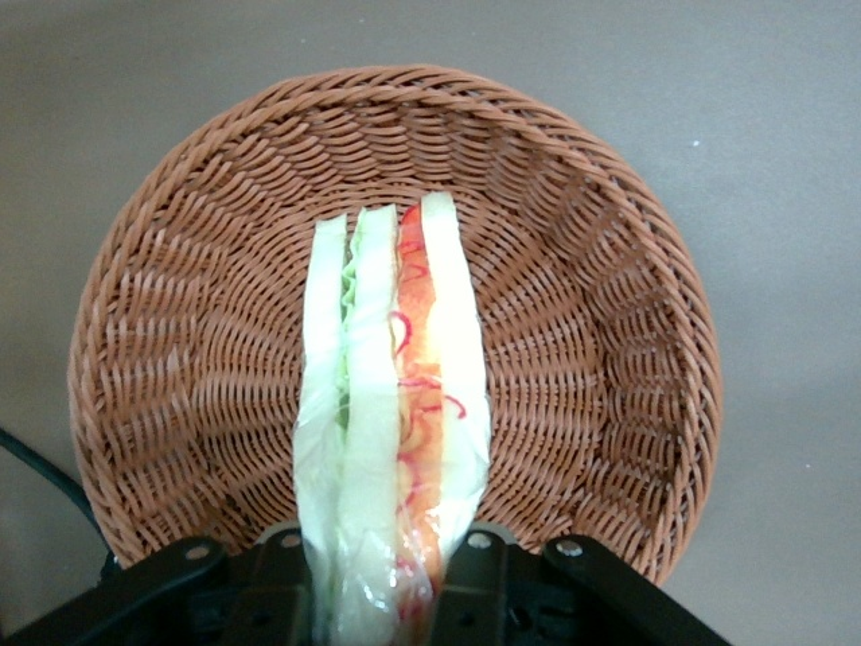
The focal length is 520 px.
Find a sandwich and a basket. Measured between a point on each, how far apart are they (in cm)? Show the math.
Sandwich: at (393, 417), depth ≈ 12.8 cm
Basket: at (592, 310), depth ≈ 26.2 cm
Offset across the image ≈ 9.5 cm
Depth offset = 26.2 - 12.8 = 13.4 cm
Total distance = sqrt(offset across the image^2 + depth offset^2) = sqrt(9.5^2 + 13.4^2) = 16.4 cm
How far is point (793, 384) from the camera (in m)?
0.27
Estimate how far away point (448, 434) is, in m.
0.13
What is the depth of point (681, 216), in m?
0.27
